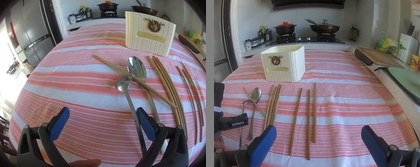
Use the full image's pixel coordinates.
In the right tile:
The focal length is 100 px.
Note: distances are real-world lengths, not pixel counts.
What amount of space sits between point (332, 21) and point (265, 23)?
921 millimetres

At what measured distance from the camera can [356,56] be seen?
0.683 m

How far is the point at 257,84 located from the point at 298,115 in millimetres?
252

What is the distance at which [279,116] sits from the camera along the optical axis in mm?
253

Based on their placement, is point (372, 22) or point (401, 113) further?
point (372, 22)

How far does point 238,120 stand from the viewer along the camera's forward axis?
16.9 cm

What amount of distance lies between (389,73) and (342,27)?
3.671 ft

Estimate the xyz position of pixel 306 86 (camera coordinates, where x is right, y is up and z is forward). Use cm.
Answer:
(-3.7, -1.1, 37.3)

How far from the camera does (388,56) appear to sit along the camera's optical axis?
0.585 metres

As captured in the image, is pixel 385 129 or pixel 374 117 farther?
pixel 374 117

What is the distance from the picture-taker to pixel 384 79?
0.369 meters

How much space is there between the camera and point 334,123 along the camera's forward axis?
0.235 metres

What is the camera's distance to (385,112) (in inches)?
10.26

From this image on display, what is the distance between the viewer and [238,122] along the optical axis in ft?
0.552

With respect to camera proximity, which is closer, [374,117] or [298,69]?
[374,117]

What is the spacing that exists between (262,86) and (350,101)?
337 mm

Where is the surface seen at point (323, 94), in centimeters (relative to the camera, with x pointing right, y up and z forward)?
(2.2, -3.5, 33.6)
